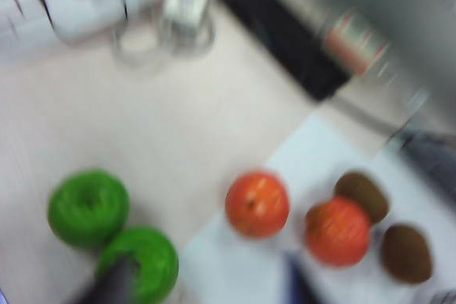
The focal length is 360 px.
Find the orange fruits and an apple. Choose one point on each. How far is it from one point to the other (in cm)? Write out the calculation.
Orange fruits: at (257, 202), depth ~ 38.6 cm
Apple: at (141, 263), depth ~ 33.1 cm
Offset across the image ~ 11.6 cm
Depth offset = 38.6 - 33.1 = 5.5 cm
Total distance = sqrt(offset across the image**2 + depth offset**2) = sqrt(11.6**2 + 5.5**2) = 12.8 cm
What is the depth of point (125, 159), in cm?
44.0
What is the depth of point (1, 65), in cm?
45.6
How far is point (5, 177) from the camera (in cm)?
40.5
